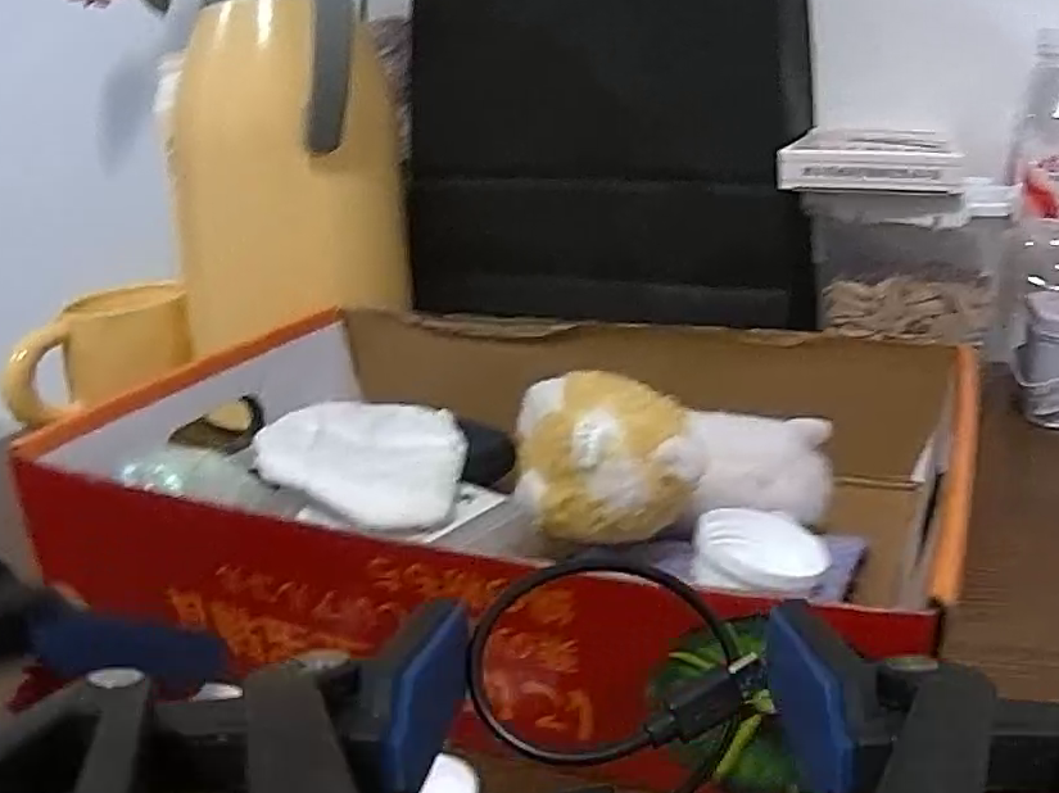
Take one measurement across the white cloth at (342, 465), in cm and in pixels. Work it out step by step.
Physical size ≈ 7.4 cm
Endpoints: (254, 460), (459, 473)
Size in the image = sqrt((459 - 254)^2 + (473 - 460)^2) = 205 px
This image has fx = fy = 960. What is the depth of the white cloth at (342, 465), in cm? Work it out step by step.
Distance from the camera = focal length * physical size / size in the image = 960 * 7.4 / 205 = 34.7 cm
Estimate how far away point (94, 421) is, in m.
0.351
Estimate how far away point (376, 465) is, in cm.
32.7
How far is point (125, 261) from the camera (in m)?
0.890
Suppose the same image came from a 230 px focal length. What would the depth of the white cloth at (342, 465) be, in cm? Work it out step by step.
Distance from the camera = focal length * physical size / size in the image = 230 * 7.4 / 205 = 8.3 cm
